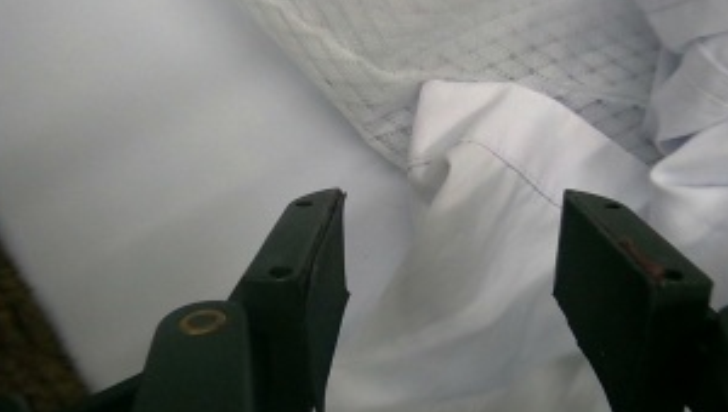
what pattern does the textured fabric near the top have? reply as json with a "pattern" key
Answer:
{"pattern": "crisscross diamond grid"}
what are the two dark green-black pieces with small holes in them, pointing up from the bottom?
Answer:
they're the fingers of the gripper.
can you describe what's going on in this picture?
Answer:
a dark two-fingered gripper is held open over some pale fabric. there's a smooth white cloth with a stitched seam lying partly over a textured whitish one, all on a plain white surface. a bit of something brown shows at the left edge.
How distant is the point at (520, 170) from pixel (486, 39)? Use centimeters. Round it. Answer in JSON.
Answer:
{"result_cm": 5}
